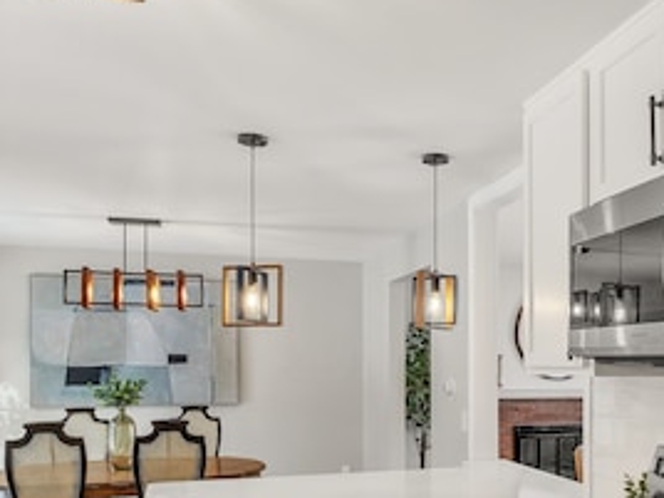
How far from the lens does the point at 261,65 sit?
2.59 metres

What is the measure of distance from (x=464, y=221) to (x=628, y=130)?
2.60 m

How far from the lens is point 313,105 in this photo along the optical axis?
9.69 ft

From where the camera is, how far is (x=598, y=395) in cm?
254

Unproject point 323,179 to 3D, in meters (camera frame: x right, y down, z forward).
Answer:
(-0.02, -0.34, 4.12)

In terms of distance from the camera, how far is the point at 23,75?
2781 mm

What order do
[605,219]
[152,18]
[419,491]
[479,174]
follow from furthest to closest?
[479,174], [419,491], [152,18], [605,219]

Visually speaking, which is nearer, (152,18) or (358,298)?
(152,18)

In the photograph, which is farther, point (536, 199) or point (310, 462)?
point (310, 462)

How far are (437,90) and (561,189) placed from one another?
26.3 inches

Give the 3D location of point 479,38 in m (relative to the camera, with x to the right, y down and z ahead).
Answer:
(0.43, -0.59, 2.29)

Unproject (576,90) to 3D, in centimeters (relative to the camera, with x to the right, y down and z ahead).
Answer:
(68, -44, 218)

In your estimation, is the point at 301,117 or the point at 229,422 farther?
the point at 229,422

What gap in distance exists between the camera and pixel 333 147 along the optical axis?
3511 mm

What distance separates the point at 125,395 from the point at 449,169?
2.78m

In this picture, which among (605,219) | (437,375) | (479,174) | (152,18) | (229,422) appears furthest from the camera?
(229,422)

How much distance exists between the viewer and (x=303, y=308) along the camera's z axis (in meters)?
6.90

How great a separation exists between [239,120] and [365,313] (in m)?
3.99

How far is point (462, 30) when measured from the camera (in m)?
2.25

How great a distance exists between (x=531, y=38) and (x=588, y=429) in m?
1.30

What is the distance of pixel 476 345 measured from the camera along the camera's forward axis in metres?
3.90

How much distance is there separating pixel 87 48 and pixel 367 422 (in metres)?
4.85

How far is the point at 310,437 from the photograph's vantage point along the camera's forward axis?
22.1 ft
